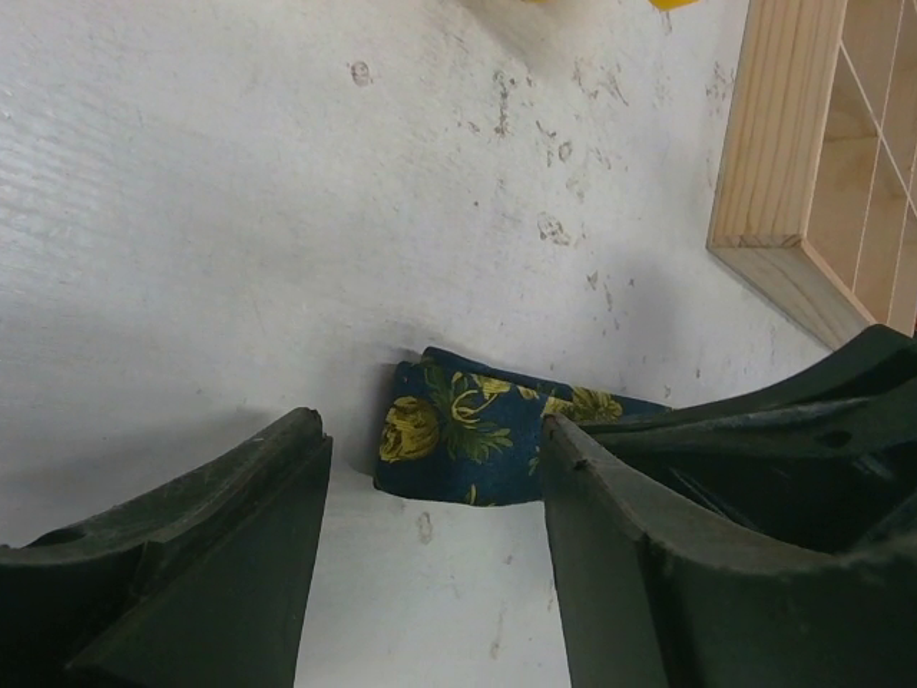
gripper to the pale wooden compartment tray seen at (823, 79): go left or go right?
For the pale wooden compartment tray seen at (823, 79), it's right.
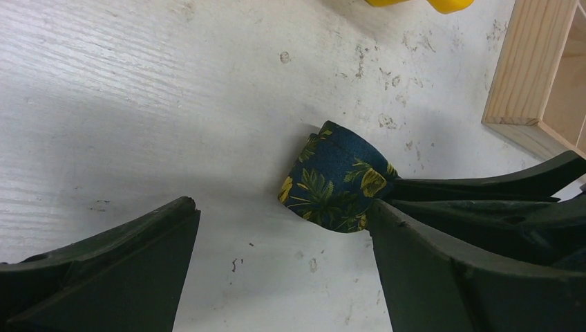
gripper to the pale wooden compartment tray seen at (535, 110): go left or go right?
For the pale wooden compartment tray seen at (535, 110), it's right.
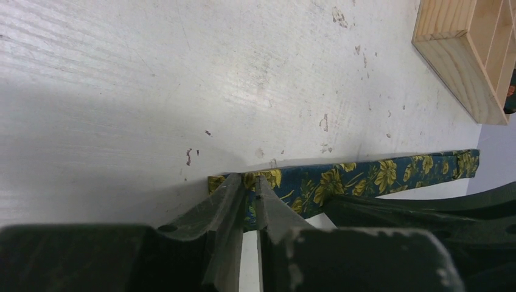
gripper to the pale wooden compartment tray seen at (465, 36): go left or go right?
For the pale wooden compartment tray seen at (465, 36), it's right.
